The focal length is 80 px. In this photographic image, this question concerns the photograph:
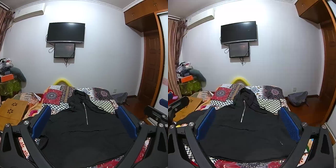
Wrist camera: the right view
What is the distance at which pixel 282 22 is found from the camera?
1215 mm

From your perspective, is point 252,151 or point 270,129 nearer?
point 252,151

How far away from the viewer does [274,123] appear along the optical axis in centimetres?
42.9

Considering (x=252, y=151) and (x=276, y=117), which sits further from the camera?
(x=276, y=117)

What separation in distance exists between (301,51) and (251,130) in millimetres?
1760

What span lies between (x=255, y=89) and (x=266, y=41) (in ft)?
3.491

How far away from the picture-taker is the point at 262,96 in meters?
0.800

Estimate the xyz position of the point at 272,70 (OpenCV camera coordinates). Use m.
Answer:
(0.410, -0.283, 1.560)

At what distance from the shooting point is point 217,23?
1.263 m

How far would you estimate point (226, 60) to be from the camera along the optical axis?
1542 millimetres

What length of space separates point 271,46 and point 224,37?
959mm

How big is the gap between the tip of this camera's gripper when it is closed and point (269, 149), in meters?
0.275

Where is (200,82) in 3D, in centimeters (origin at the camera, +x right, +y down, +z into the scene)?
(-127.7, -3.7, 170.9)

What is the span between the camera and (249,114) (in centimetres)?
51.7

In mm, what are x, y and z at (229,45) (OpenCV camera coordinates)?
(-416, -741, 1372)

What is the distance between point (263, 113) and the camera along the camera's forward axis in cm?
54.2

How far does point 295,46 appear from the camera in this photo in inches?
53.61

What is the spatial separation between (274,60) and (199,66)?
1.697 meters

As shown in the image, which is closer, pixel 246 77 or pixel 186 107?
pixel 186 107

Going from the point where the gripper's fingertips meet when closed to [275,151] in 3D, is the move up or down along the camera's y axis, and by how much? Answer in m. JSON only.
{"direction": "down", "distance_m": 0.237}

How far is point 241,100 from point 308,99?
180.6 centimetres

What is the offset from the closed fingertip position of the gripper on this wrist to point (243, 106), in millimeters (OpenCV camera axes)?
(-58, 129, 443)

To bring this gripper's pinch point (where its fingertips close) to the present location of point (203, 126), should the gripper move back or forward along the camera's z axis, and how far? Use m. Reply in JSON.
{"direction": "back", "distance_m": 0.063}

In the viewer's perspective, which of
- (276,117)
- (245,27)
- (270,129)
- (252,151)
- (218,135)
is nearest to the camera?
(252,151)

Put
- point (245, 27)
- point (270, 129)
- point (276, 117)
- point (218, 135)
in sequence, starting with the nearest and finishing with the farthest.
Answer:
point (218, 135)
point (270, 129)
point (276, 117)
point (245, 27)

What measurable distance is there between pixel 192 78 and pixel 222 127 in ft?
4.754

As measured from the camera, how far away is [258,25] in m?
1.278
